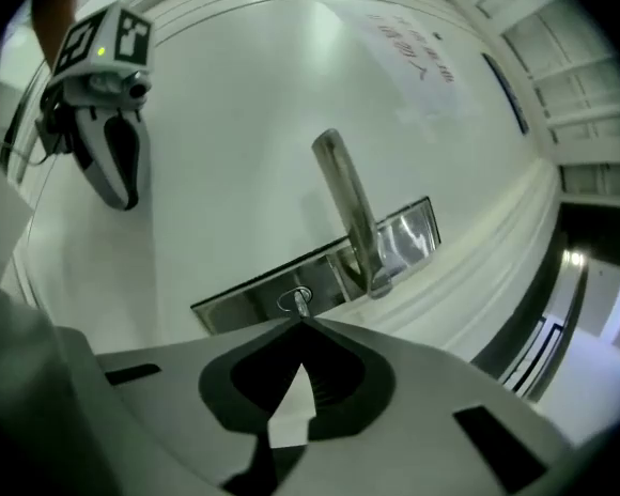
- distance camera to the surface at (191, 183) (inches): 5.8
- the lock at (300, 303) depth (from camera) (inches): 6.9
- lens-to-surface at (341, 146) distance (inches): 3.7
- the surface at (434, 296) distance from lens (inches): 6.7
